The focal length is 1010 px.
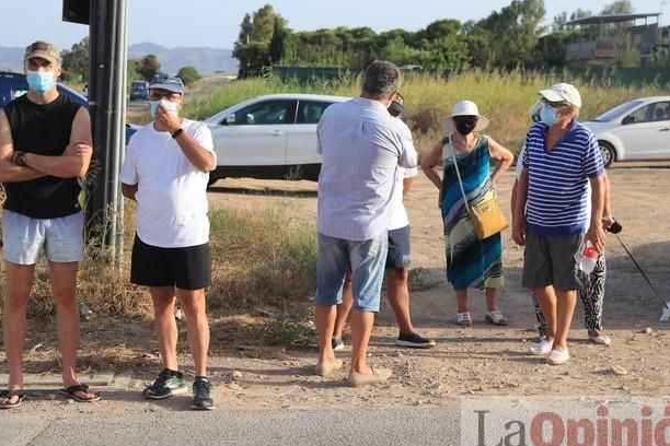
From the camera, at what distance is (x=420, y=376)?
664 centimetres

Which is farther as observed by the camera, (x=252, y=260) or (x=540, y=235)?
(x=252, y=260)

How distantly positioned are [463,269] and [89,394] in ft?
10.7

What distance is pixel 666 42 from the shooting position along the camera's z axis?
56.2 metres

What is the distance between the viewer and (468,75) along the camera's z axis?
29494 millimetres

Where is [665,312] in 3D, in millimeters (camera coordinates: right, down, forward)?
(2729, 738, 8278)

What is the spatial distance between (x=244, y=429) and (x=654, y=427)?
2262mm

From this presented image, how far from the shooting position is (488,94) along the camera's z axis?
27321 millimetres

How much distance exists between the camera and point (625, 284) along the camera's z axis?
9.48 metres

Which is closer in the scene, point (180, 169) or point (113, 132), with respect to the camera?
point (180, 169)

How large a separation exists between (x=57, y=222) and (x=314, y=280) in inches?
133

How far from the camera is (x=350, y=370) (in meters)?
6.41

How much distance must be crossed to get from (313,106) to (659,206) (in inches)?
225

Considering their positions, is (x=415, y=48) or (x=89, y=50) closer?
(x=89, y=50)

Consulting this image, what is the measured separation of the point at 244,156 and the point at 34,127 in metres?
10.7

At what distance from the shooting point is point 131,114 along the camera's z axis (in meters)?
36.2

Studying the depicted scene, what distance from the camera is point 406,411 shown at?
5.87 metres

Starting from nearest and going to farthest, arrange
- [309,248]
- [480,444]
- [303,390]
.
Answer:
[480,444] < [303,390] < [309,248]

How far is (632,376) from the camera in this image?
6.59 metres

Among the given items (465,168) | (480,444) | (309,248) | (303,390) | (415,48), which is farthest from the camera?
(415,48)

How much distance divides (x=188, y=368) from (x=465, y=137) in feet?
9.21

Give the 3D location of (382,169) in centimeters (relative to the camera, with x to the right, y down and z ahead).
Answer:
(29, -33, 616)

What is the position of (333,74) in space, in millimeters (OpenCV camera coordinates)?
(-49, -4411, 29878)
